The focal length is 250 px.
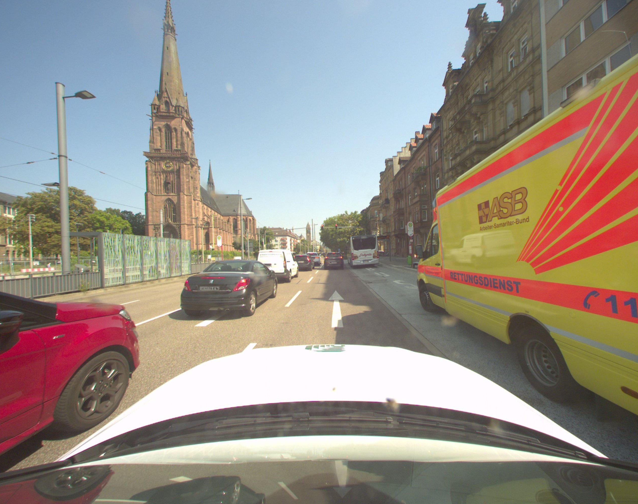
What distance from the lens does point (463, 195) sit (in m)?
3.65

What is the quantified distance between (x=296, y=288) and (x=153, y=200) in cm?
8169

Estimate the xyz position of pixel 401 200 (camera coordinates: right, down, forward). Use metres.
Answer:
(15.35, -9.27, 44.98)

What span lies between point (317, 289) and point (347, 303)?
309 cm

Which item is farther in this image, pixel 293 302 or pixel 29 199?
pixel 29 199

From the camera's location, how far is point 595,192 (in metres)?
1.75

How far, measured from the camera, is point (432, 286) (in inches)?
212

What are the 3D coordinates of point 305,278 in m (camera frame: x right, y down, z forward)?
(-0.82, 1.65, 15.59)

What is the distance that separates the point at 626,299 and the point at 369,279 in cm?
1213

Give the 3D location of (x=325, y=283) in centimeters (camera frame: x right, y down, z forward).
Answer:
(37, 160, 1261)

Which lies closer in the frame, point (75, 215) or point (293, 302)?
point (293, 302)

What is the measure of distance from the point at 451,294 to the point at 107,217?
256 feet

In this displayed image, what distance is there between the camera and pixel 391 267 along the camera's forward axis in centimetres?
1966

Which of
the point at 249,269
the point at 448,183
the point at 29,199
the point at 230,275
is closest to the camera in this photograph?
the point at 448,183

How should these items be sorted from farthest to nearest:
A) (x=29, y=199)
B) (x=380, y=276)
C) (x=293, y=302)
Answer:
(x=29, y=199)
(x=380, y=276)
(x=293, y=302)

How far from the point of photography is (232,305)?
5769mm

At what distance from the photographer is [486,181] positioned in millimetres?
3104

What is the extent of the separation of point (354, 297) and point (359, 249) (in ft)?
47.1

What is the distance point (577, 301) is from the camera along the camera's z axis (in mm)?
1907

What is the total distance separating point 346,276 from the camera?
15.8 meters

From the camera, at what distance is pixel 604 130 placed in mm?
1693

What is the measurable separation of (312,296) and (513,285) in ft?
21.9
